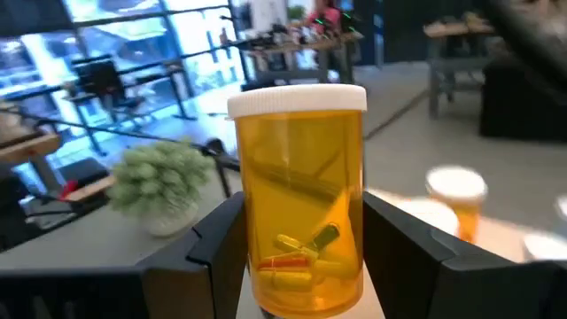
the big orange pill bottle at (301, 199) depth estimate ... 3.2 in.
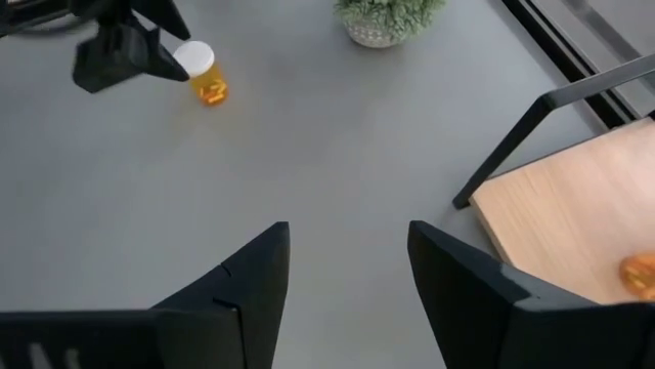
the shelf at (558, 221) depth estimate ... 11.4 in.
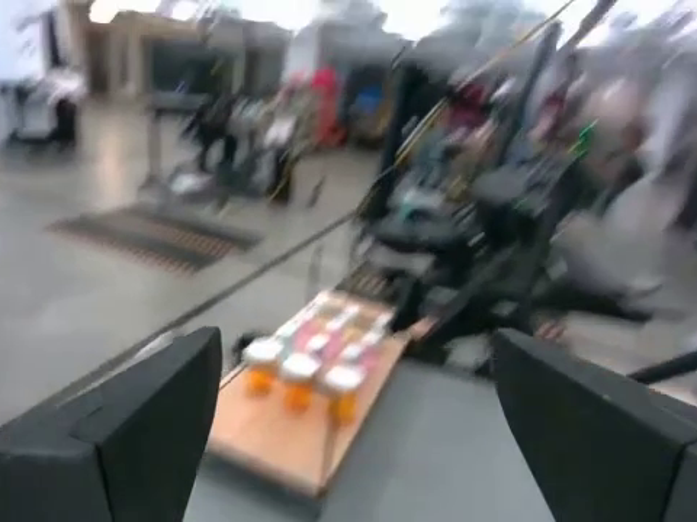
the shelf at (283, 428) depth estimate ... 20.8 in.
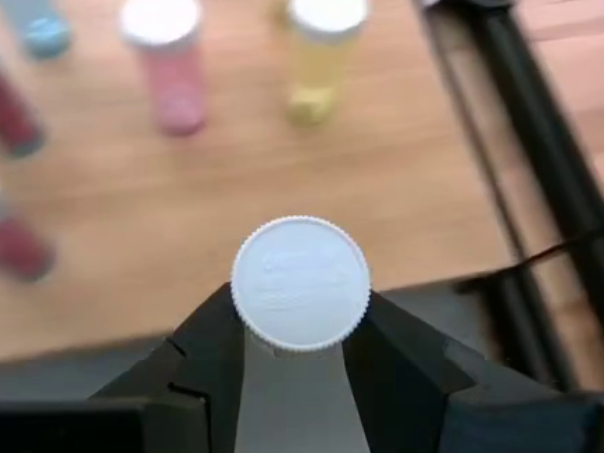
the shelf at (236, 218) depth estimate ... 7.7 in.
